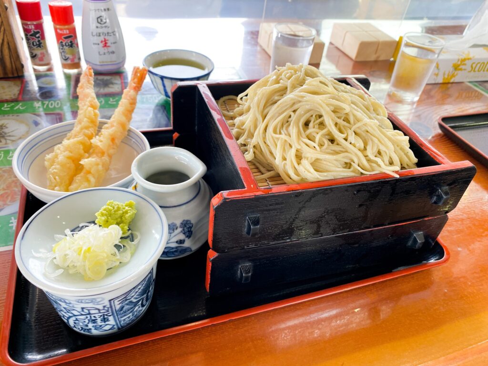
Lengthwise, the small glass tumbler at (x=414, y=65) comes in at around 9.2 centimeters.
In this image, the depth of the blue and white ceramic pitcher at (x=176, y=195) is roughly 37.1 centimeters.
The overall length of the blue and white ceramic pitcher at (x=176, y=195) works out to 8.5 centimeters.
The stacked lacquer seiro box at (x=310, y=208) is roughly 20.6 centimeters across.
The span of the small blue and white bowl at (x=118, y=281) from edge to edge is 9.6 centimeters.
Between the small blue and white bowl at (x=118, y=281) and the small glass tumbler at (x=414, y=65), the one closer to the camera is the small blue and white bowl.
